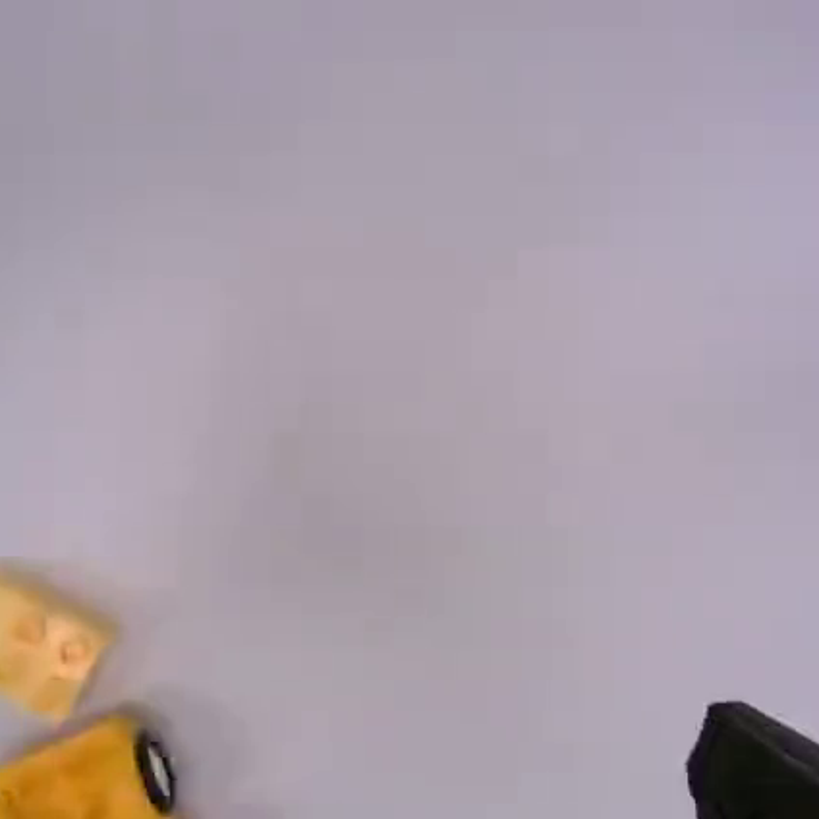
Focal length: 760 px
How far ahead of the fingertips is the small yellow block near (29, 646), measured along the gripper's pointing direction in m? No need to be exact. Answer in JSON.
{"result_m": 0.11}
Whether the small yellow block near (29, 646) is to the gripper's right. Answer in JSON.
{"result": false}
